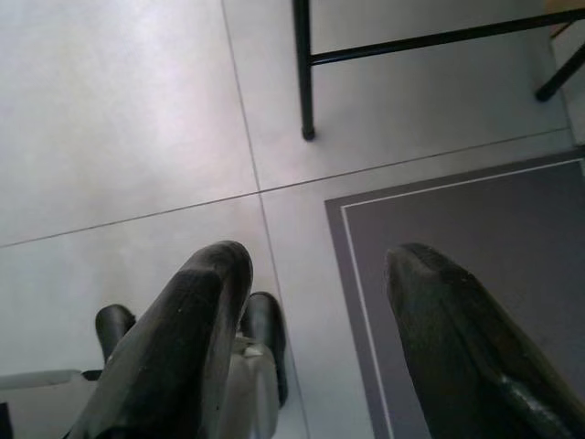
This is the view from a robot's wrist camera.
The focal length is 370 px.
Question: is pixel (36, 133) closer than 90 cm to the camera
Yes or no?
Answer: Yes.

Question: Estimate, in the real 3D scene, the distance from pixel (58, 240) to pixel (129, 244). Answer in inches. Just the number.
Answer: 5.1

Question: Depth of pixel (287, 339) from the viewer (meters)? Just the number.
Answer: 0.638

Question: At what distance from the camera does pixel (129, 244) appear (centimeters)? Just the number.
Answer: 65.4

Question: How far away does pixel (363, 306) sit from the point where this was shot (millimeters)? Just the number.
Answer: 636

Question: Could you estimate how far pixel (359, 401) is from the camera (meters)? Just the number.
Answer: 0.627

